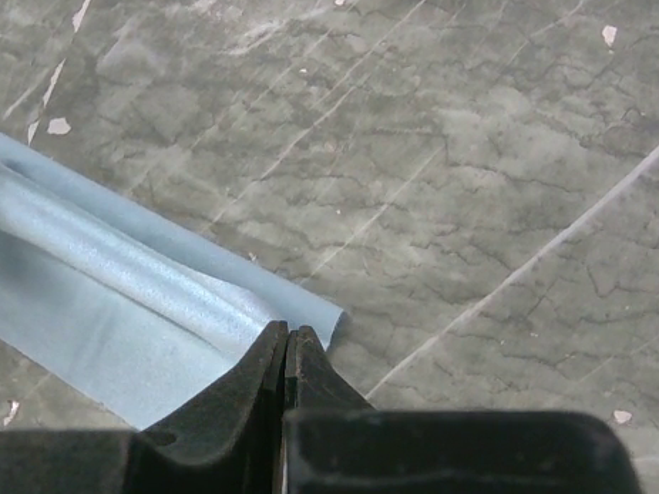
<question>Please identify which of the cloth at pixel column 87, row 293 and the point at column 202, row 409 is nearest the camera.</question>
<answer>That's the point at column 202, row 409.</answer>
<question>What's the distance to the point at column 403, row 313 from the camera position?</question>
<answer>Roughly 16.9 centimeters.</answer>
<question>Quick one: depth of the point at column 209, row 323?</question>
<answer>Its depth is about 16.7 centimeters.</answer>
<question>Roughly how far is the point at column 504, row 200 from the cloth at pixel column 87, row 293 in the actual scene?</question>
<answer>Roughly 13.8 centimeters.</answer>
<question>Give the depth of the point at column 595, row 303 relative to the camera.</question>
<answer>16.0 centimeters from the camera.</answer>
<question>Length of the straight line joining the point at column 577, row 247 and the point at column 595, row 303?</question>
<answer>Looks like 1.7 centimeters.</answer>
